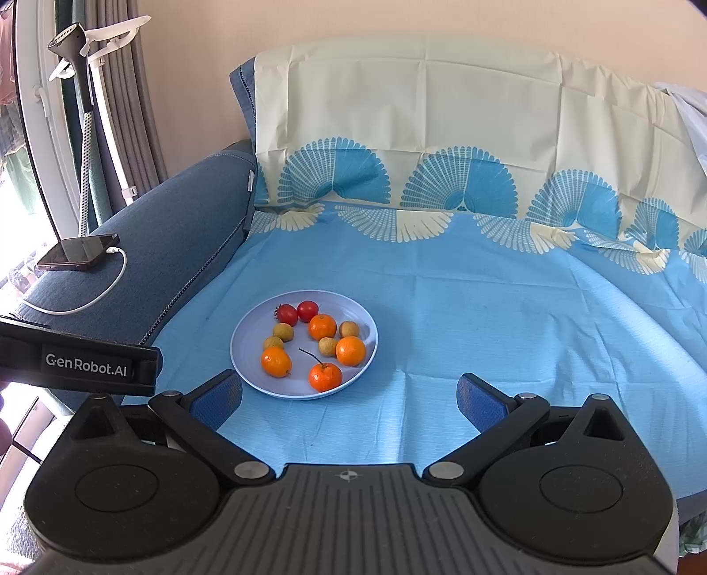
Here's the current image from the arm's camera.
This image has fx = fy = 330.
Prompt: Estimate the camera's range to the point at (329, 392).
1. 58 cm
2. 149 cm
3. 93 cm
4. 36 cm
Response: 4.

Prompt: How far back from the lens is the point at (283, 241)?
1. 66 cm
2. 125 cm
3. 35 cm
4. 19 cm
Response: 1.

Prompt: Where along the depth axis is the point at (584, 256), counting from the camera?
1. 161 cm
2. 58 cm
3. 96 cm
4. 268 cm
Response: 2.

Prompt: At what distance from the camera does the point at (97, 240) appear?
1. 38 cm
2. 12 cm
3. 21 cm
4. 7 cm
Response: 1.

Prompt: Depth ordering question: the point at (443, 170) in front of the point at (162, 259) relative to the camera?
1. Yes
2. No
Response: 2.

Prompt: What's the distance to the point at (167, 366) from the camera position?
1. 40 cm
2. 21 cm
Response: 1.

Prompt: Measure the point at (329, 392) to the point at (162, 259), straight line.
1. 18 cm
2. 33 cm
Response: 2.

